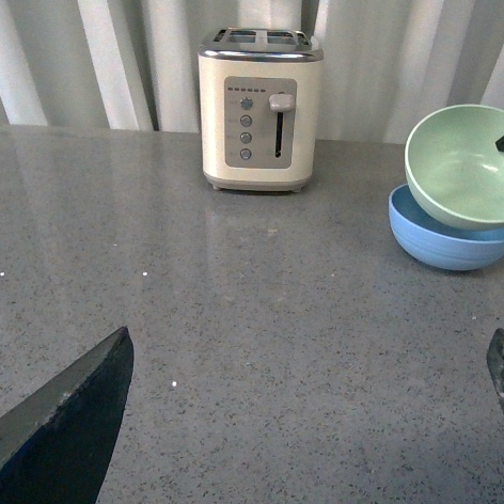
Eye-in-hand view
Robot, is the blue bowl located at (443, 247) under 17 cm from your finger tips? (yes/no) No
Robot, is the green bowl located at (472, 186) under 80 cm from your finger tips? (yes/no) Yes
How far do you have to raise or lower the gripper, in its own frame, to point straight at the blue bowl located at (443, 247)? Down 12.9 cm
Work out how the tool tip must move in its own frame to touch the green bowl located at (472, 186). Right 22.0 cm, down 10.1 cm and forward 36.7 cm
